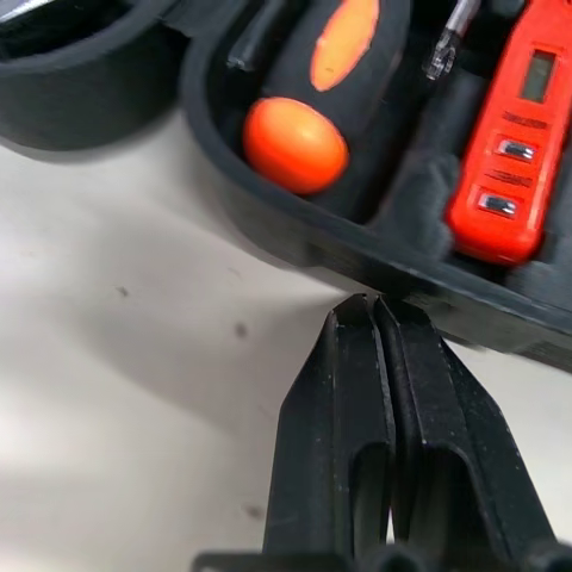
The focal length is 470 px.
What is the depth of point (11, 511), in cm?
8.4
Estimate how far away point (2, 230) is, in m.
0.10
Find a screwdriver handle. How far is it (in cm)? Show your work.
Location: (309, 107)
Edge pixels: (278, 59), (376, 108)
Span in pixels = sqrt((376 - 278)**2 + (108 - 59)**2) = 110 px
True span ~ 2.3 cm
Distance = focal length * true span / span in pixels = 470 * 2.3 / 110 = 9.8 cm
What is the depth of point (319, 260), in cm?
9.0
